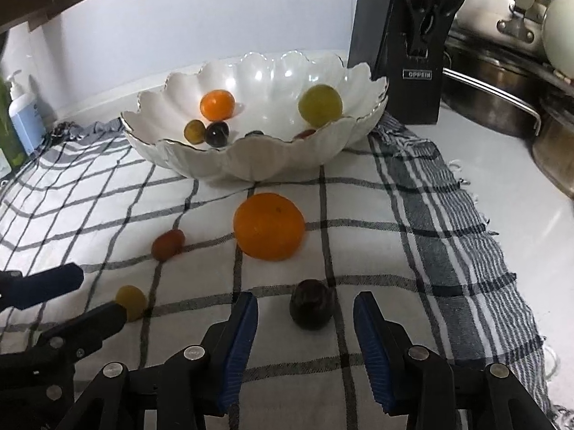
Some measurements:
Measure the width of the orange fruit at [266, 224] from the image. Tell me briefly. -> I'd say 4.7 cm.
How far from the camera would you say the orange fruit at [266, 224] is? Tell me briefly. -> Roughly 17.4 cm.
Find which of the white scalloped bowl and the yellow-green fruit at [320, 105] lies farther from the camera. Tell me briefly. -> Probably the white scalloped bowl.
